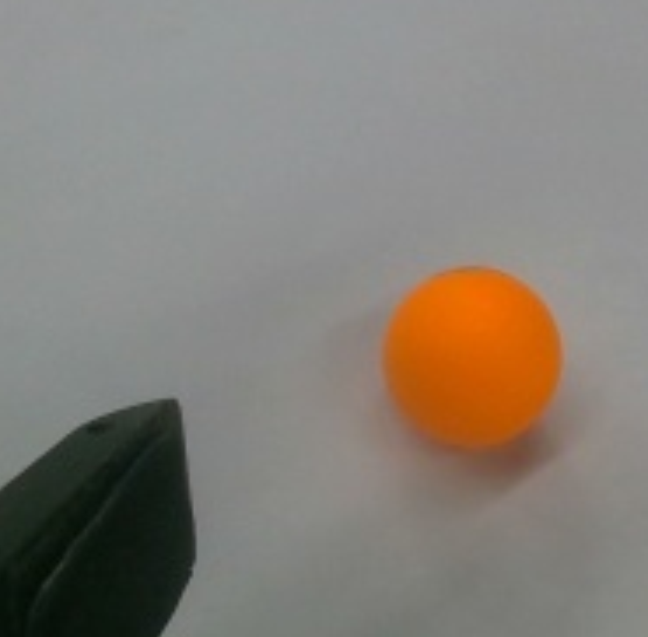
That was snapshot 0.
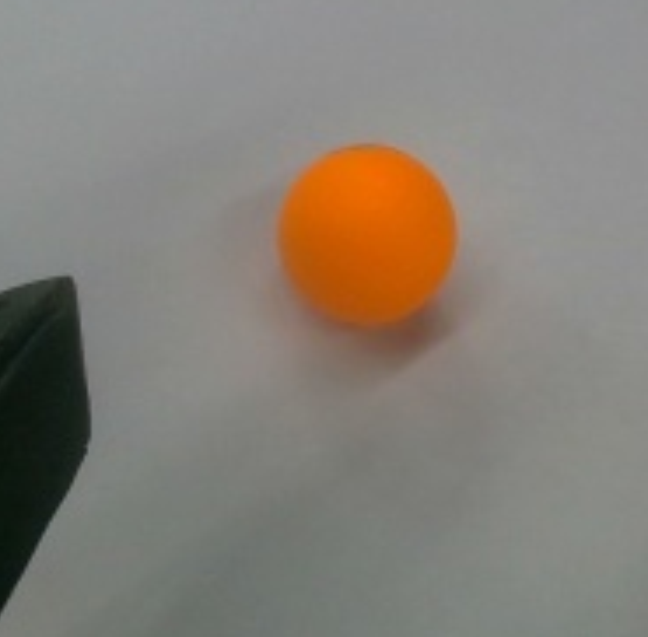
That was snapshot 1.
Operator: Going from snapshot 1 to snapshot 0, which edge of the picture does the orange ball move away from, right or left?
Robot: left
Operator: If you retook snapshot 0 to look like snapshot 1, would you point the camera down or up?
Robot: down
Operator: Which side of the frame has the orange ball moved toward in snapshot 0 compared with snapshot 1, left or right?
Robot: right
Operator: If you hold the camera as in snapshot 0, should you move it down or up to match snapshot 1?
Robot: down
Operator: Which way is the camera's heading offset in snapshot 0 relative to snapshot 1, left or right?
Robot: left
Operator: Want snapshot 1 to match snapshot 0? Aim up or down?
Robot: up
